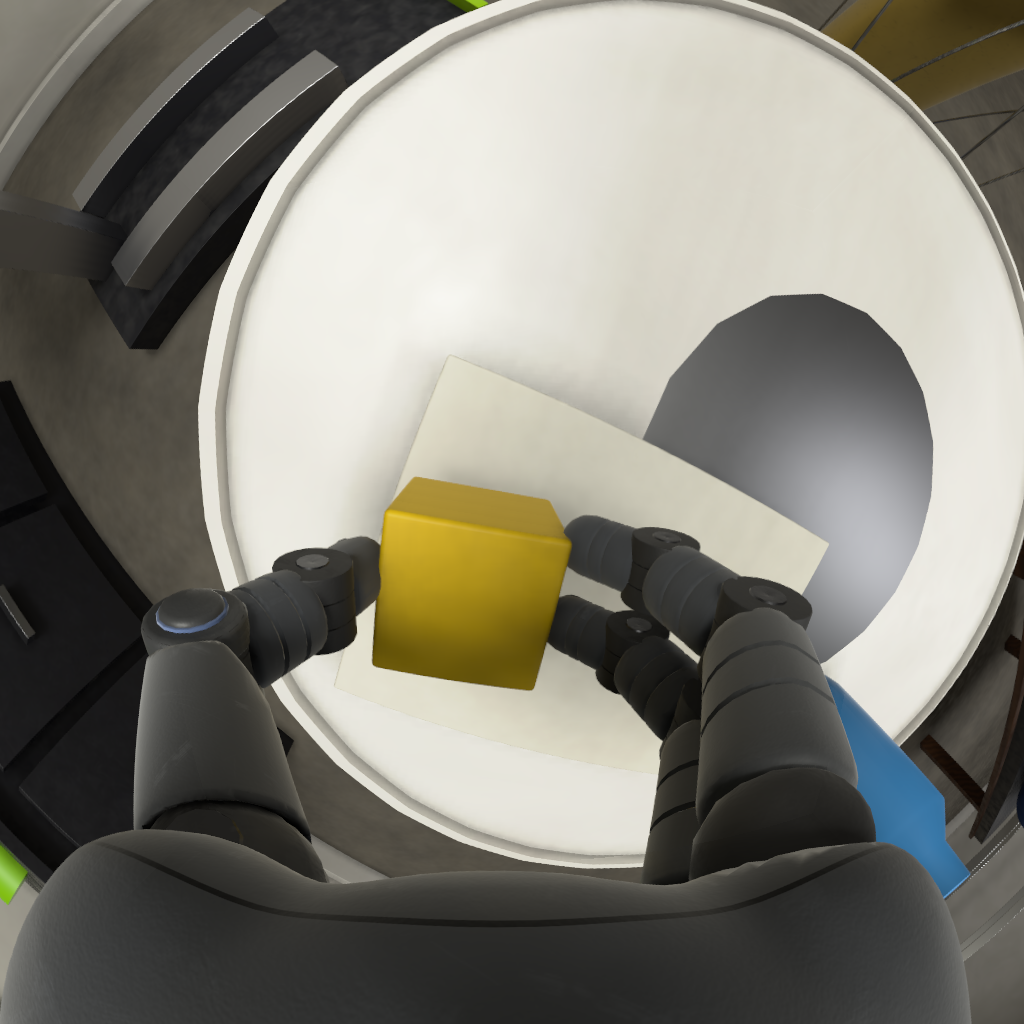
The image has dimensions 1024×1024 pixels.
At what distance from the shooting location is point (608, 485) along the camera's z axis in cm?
27.4

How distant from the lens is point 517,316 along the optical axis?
27.0 cm

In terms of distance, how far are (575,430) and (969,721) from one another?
364.3cm

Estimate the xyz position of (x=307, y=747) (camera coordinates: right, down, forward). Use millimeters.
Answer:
(-700, 806, 1267)

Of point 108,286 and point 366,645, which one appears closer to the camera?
point 366,645

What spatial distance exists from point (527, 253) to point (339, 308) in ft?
0.427

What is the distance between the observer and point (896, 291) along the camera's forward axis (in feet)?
0.863

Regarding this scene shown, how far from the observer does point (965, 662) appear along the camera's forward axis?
0.389 metres

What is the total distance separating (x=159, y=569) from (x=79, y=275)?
2.907 ft

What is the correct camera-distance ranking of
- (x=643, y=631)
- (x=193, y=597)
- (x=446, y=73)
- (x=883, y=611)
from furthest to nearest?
1. (x=883, y=611)
2. (x=446, y=73)
3. (x=643, y=631)
4. (x=193, y=597)

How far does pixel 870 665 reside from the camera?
0.378 metres

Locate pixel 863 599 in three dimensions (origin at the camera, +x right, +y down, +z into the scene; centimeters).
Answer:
(35.8, 8.9, 34.9)

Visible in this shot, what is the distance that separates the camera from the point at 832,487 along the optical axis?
0.313 metres

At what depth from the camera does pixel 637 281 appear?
26.5 cm

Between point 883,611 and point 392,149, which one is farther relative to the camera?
point 883,611

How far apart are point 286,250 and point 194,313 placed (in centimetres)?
97.3

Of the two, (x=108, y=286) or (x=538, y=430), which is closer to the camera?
(x=538, y=430)

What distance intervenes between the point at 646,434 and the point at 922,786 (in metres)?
0.357

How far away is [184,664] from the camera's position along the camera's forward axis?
2.50 inches

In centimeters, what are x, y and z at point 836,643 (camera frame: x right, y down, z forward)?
(33.6, 13.6, 36.2)

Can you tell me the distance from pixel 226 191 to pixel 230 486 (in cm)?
90.8

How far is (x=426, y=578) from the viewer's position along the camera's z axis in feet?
0.456

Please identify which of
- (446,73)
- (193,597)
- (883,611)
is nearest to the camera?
(193,597)
